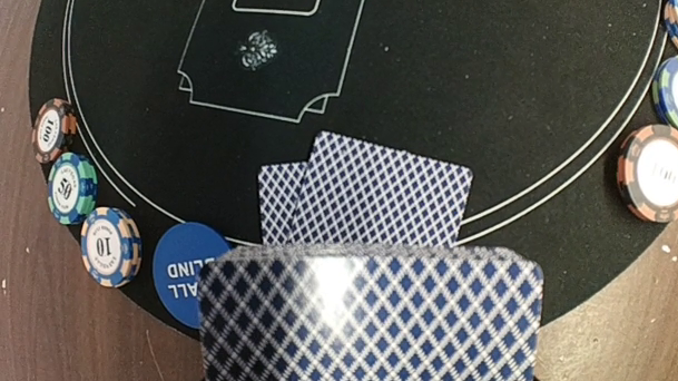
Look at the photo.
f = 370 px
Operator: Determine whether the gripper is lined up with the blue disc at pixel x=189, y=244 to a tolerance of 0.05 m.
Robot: no
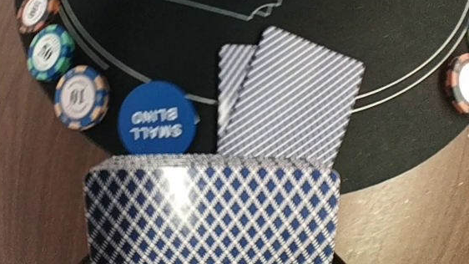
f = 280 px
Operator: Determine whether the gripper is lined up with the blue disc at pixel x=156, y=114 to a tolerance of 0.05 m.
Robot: yes
